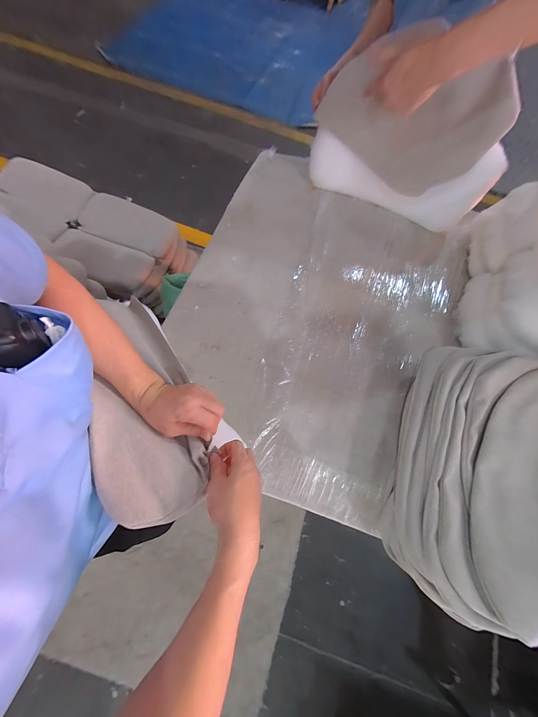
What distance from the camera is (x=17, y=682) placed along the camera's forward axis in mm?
169

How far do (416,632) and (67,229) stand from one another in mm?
2422

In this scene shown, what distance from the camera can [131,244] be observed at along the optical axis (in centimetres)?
105.3

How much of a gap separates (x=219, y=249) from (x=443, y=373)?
2.082 ft

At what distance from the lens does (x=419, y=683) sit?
3.150 feet

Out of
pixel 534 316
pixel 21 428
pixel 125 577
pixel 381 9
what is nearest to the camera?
pixel 21 428

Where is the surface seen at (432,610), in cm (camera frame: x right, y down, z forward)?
(72.8, 112.1, 100.7)

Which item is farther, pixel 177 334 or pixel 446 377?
pixel 177 334

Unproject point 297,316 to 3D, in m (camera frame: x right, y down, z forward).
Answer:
(0.076, -0.111, 0.603)

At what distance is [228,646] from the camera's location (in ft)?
0.75

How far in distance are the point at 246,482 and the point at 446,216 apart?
0.86 m

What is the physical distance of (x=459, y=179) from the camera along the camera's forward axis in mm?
557

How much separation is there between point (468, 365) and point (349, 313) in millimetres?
279

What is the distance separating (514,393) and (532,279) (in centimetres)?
23.5

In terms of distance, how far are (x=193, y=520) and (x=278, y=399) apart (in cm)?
97.8

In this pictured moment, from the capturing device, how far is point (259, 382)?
0.55 metres

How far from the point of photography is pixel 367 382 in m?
0.57

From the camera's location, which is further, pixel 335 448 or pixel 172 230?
pixel 172 230

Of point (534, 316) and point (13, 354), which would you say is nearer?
point (13, 354)

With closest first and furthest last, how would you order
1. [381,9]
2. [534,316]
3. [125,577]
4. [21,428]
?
[21,428], [534,316], [381,9], [125,577]

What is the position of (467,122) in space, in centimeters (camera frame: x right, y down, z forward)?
(42.1, -50.2, 48.1)

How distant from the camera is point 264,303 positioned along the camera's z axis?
613mm

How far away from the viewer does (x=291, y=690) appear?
0.94 metres
